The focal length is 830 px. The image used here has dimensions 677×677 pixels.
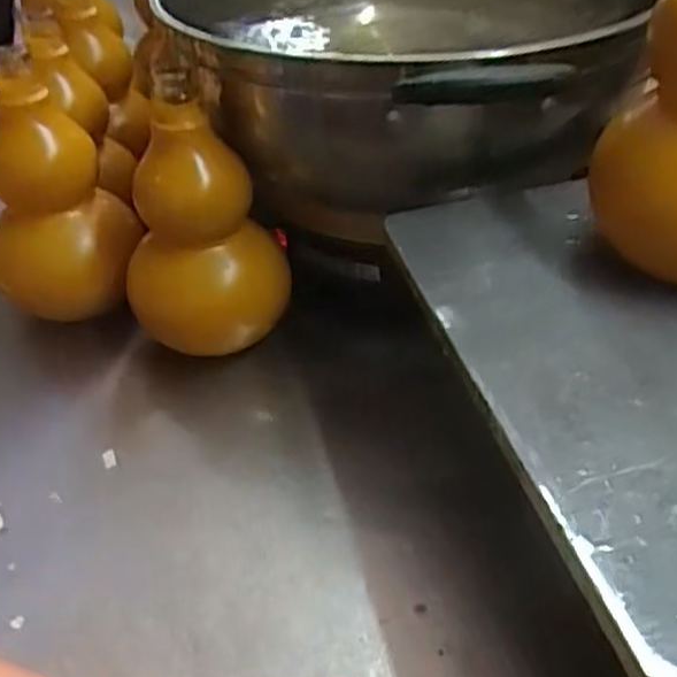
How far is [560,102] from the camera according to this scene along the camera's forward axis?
435 millimetres

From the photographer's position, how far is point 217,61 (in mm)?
429

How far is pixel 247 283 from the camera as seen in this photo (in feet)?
1.662

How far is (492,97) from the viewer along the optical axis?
36.2 cm

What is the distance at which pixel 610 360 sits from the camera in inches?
13.52

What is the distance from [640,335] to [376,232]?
0.206 metres

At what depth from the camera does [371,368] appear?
545 mm

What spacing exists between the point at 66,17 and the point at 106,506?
12.85 inches

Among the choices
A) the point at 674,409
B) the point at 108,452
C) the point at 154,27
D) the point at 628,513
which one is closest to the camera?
the point at 628,513

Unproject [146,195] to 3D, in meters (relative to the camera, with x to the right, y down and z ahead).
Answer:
(-0.110, -0.082, 0.486)

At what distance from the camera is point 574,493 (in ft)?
0.950

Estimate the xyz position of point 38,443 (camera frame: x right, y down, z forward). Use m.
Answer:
(-0.178, 0.063, 0.505)

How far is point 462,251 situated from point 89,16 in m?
0.314

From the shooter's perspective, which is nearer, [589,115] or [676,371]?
[676,371]

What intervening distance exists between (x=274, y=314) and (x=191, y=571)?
0.171 metres

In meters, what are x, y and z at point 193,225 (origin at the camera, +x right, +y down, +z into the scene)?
(-0.083, -0.065, 0.487)

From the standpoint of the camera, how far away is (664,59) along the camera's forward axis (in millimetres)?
316

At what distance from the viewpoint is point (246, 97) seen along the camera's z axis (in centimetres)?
45.0

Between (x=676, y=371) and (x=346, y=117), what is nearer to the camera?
(x=676, y=371)

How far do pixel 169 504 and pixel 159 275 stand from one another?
0.151m

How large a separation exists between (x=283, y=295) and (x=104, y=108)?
0.207 metres

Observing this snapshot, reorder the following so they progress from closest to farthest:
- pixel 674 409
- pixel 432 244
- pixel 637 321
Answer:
1. pixel 674 409
2. pixel 637 321
3. pixel 432 244

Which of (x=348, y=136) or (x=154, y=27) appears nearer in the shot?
(x=348, y=136)
